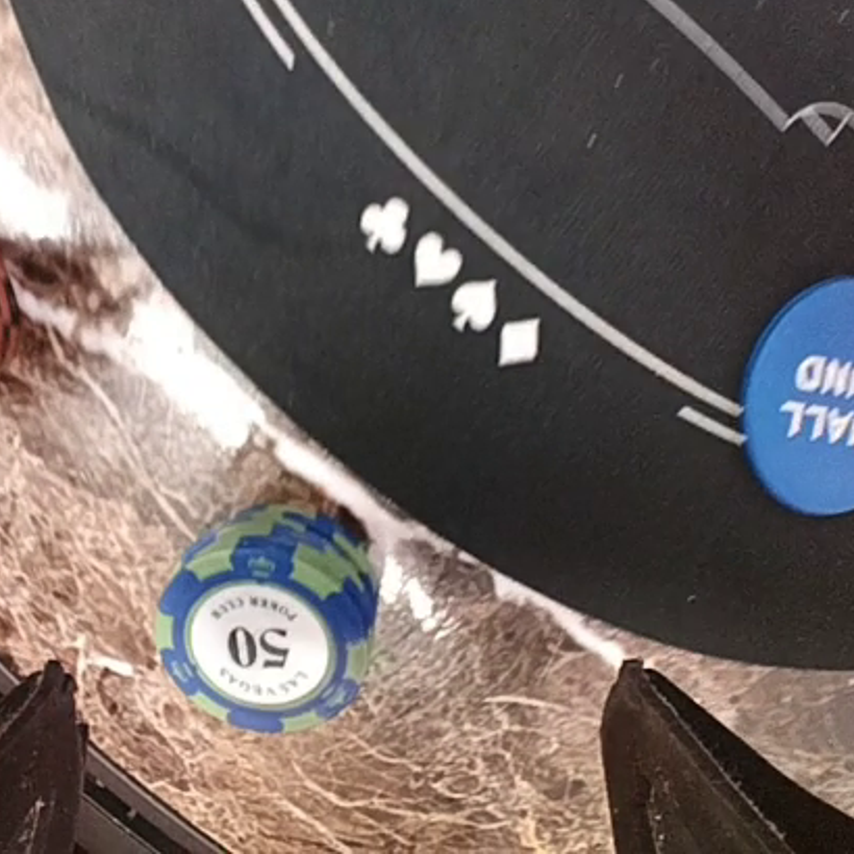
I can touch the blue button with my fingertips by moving 3.9 inches right, 1.2 inches up and 1.6 inches forward.
